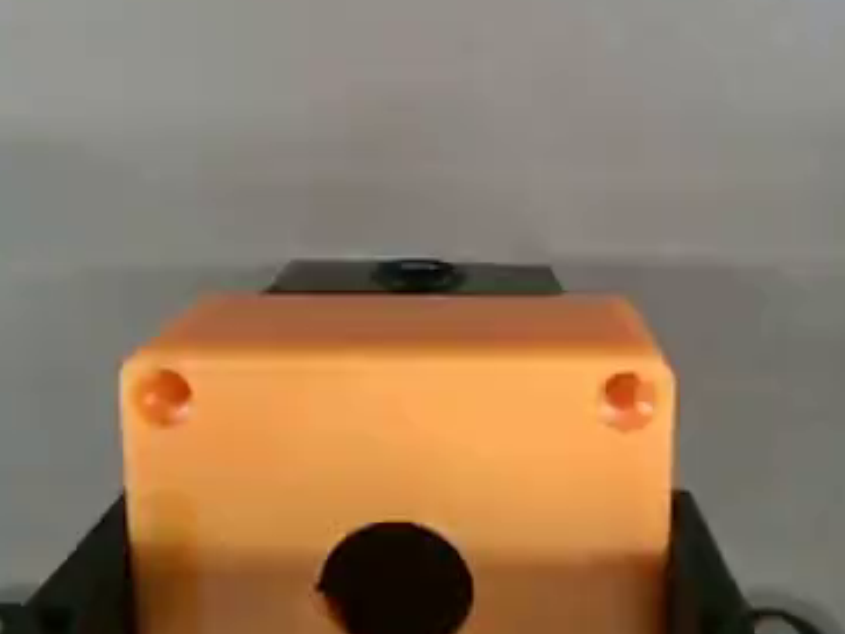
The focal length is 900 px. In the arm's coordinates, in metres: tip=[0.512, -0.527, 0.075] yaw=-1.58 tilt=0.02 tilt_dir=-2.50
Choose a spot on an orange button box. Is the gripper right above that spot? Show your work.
Orange button box: at (398, 440)
Where the gripper would land: (413, 511)
Error right in the image: about 0.000 m
Error up in the image: about 0.025 m
Image right, in the arm's axes = (cos(yaw), sin(yaw)) = (cos(-1.58), sin(-1.58)) = (-0.009, -1.000)
Image up, in the arm's axes = (-sin(yaw), cos(yaw)) = (1.000, -0.009)
Move = error right * image right + error up * image up = 0.000 * (-0.009, -1.000) + 0.025 * (1.000, -0.009) = (0.025, 0.000) m
Goal = tip + move = (0.512, -0.527) + (0.025, 0.000) = (0.537, -0.527) m
Distance to move = sqrt(0.025^2 + 0.000^2) = 0.025 m
Lined up (within 0.02 m)? 0.025 >= 0.02, so no
